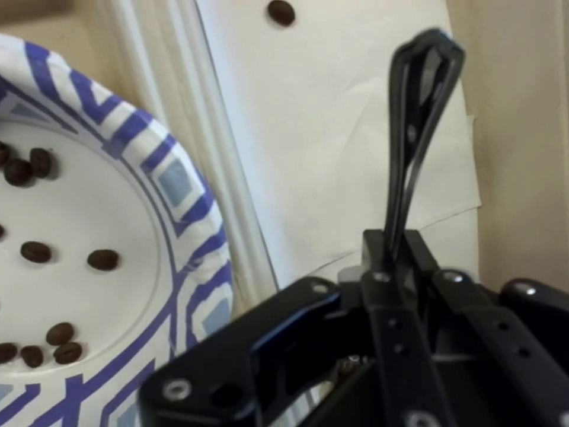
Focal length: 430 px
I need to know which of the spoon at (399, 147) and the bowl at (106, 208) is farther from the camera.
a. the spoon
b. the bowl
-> b. the bowl
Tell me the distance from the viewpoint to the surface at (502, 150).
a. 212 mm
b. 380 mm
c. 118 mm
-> a. 212 mm
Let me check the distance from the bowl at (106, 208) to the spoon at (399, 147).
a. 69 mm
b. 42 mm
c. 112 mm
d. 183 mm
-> c. 112 mm
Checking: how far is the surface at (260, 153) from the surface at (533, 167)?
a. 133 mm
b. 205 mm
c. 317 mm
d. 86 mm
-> a. 133 mm
